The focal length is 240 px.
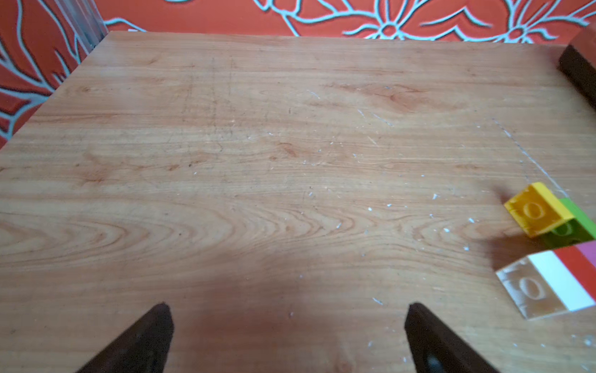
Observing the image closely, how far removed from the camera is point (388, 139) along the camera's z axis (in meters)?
0.268

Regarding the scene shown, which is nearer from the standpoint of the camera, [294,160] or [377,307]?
[377,307]

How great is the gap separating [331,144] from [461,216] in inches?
5.22

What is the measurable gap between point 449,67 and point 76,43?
1.872 ft

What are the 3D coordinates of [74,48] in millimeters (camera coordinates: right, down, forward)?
(-346, -200, 349)

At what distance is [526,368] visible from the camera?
0.158 metres

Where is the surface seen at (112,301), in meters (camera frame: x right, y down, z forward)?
(-0.128, 0.074, 0.161)

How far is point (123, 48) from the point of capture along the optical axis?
1.160ft

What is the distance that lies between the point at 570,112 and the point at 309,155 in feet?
1.115

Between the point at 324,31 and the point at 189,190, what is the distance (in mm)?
349

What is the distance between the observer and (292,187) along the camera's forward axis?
22.4 cm

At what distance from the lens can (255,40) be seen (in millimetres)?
386

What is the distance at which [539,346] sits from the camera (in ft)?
0.542

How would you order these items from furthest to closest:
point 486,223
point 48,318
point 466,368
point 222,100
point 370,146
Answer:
1. point 222,100
2. point 370,146
3. point 486,223
4. point 48,318
5. point 466,368

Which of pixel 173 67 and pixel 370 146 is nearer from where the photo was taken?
pixel 370 146

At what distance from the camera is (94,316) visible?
15.6 cm

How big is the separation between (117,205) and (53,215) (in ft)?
0.166

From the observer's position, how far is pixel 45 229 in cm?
18.7

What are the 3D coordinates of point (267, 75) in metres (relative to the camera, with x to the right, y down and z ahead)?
(-0.043, -0.146, 0.330)

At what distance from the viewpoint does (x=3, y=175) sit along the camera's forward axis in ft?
0.698

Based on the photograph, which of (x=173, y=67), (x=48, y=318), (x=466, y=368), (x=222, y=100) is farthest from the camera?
(x=173, y=67)

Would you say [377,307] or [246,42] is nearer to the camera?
[377,307]

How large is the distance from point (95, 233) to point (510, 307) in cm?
31.6
